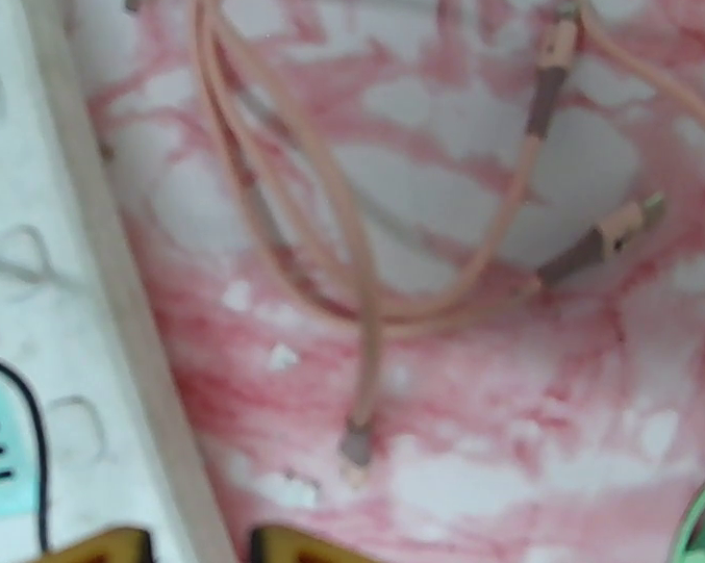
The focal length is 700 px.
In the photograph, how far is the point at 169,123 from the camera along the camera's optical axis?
175 millimetres

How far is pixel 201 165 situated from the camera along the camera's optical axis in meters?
0.175

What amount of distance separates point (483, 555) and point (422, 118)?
115mm

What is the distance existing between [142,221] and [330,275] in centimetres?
5.2

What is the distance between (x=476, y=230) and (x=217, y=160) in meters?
0.068

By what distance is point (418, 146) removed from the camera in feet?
0.561

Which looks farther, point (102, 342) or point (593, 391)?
point (593, 391)

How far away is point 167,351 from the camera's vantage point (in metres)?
0.178

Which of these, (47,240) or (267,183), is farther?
(267,183)

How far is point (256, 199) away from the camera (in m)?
0.175

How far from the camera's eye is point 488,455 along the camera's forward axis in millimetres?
173

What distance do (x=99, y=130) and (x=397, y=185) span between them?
0.265ft

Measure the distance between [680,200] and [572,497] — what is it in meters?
0.081

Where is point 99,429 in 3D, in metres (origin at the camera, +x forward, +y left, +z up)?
(0.149, 0.056, -0.034)

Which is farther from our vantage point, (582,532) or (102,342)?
(582,532)

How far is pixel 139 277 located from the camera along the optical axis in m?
0.174

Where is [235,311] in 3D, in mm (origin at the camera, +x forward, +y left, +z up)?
(176, 29, -8)

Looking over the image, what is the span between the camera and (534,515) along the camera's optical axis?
17.3cm

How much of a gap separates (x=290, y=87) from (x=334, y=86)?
0.038 feet

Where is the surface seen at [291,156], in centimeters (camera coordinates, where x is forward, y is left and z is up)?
(17.4, 1.5, 3.1)

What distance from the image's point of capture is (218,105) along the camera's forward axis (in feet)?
0.568
